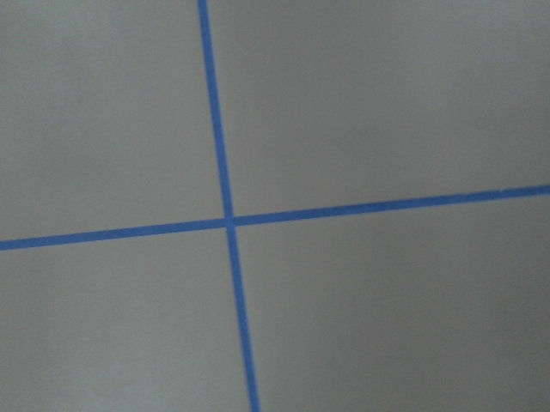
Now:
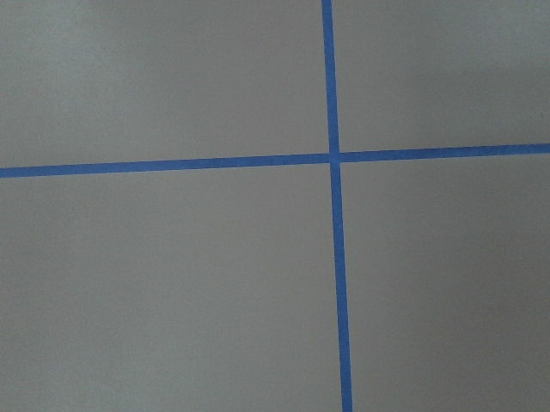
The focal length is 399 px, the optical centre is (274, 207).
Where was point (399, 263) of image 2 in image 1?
[298, 318]
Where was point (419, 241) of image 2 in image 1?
[317, 297]
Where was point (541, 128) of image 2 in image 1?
[432, 178]
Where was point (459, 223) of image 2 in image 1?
[354, 277]
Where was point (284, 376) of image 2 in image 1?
out of view
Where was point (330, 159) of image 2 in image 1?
[226, 223]
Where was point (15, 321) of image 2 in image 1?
out of view
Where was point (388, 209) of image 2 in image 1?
[286, 268]
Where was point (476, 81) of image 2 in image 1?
[365, 136]
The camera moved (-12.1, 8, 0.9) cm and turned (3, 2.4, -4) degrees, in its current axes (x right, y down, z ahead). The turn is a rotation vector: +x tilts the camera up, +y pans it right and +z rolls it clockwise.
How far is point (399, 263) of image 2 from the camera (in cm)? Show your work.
Same point in image 1: (298, 318)
Lens distortion: small
With the camera's turn undone = (298, 318) rotated by (-3, -2.4, 4) degrees = (273, 342)
Parallax in x = 273 − 399 = -126 px
Pixels from centre = 273 − 274 = -1 px
Depth = (focal length × move right − pixels from centre × move ahead) ÷ parallax = (399 × (-12.1) − (-1) × 0.9) ÷ (-126) = (-4827.9 − (-0.9)) ÷ (-126) = -4827 ÷ (-126) = 38.3 cm
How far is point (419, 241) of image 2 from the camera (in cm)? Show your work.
Same point in image 1: (317, 297)
Lens distortion: small
With the camera's turn undone = (317, 297) rotated by (-3, -2.4, 4) degrees = (293, 321)
Parallax in x = 293 − 419 = -126 px
Pixels from centre = 293 − 274 = 19 px
Depth = (focal length × move right − pixels from centre × move ahead) ÷ parallax = (399 × (-12.1) − 19 × 0.9) ÷ (-126) = (-4827.9 − 17.1) ÷ (-126) = -4845 ÷ (-126) = 38.5 cm
